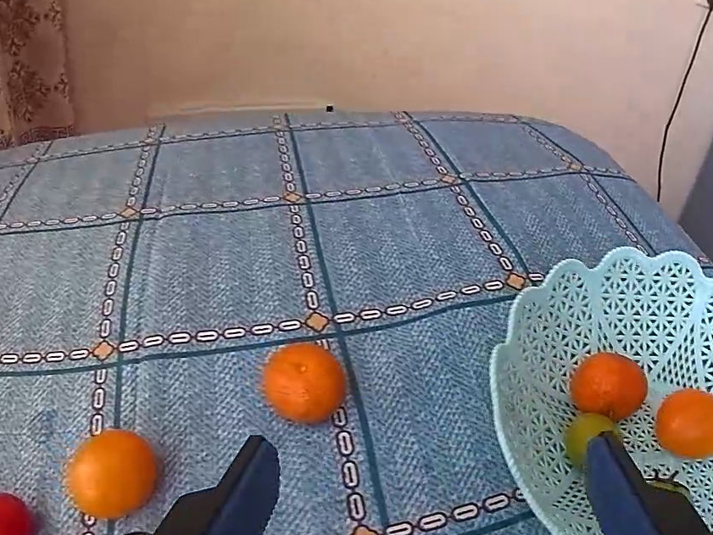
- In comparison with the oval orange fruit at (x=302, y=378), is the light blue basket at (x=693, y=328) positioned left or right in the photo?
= right
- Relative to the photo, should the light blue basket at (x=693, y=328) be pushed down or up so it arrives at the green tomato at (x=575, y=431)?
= down
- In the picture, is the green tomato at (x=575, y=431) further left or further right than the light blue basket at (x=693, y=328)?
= left
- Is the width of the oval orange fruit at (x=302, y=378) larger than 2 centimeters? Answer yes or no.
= yes
